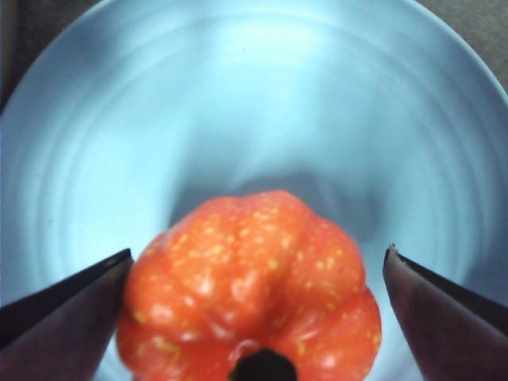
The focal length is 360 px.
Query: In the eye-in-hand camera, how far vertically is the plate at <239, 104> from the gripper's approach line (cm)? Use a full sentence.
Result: Viewed through the wrist-mounted camera, the plate at <239, 104> is displaced vertically from the gripper's boresight by 5.2 centimeters up.
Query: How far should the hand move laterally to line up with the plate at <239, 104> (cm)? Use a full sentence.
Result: The off-center distance of the plate at <239, 104> from the gripper centerline is 0.8 centimeters to the left.
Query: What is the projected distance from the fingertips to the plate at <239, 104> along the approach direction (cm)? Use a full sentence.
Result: The remaining forward travel before the fingers are even with the plate at <239, 104> is 3.5 centimeters.
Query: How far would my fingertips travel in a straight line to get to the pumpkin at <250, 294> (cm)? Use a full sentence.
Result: The straight-line distance between the gripper tips and the pumpkin at <250, 294> is 4.1 centimeters.
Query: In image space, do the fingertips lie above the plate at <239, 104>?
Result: No.
